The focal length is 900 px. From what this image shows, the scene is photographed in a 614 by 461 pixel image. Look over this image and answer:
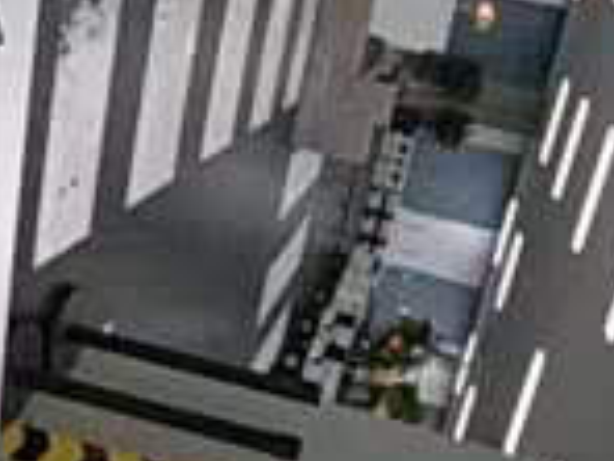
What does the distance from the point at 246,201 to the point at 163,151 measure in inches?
77.74

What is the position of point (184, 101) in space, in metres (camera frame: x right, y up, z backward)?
(-0.504, 0.528, -3.767)

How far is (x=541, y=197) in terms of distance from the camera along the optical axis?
12116 millimetres

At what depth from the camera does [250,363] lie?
7.73 meters

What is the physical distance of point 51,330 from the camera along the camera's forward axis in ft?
9.38

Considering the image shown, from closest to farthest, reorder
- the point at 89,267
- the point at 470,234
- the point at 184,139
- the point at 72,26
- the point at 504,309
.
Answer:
the point at 72,26 < the point at 89,267 < the point at 184,139 < the point at 504,309 < the point at 470,234

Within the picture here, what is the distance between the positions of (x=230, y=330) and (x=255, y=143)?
1470mm

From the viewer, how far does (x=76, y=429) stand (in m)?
2.74

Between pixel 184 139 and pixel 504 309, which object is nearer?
pixel 184 139

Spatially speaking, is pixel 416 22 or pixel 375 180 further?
pixel 375 180

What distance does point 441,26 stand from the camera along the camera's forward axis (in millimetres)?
8979

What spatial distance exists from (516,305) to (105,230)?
8.81 meters

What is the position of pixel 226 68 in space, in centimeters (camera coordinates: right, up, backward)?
(-38.0, 75.9, -430.6)

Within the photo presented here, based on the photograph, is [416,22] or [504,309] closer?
[416,22]

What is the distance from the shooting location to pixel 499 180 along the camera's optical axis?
15211 mm

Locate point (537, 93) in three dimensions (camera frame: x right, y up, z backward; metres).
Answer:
(3.781, 2.236, -14.865)

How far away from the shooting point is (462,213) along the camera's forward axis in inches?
606.10

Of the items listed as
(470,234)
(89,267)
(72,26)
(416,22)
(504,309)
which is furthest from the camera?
(470,234)

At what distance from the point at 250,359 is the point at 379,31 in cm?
345.1

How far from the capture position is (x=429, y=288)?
51.223 feet

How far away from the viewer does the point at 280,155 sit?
644.7 cm

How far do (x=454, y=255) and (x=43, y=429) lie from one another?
43.348 ft

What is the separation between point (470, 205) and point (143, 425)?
42.713ft
